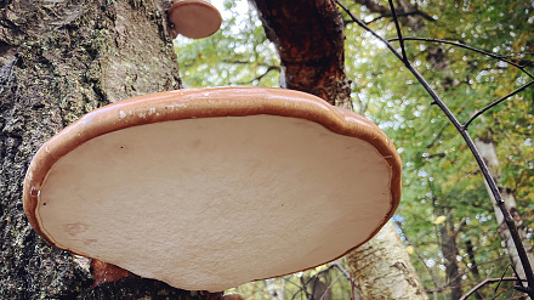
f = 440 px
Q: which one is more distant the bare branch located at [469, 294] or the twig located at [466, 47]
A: the bare branch
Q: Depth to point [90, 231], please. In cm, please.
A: about 37.3 centimetres
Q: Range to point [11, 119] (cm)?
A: about 45.8 centimetres
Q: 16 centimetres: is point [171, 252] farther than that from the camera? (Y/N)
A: Y
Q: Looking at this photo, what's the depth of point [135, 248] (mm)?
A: about 390 millimetres
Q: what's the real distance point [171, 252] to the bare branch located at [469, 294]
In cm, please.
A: about 62.2 centimetres
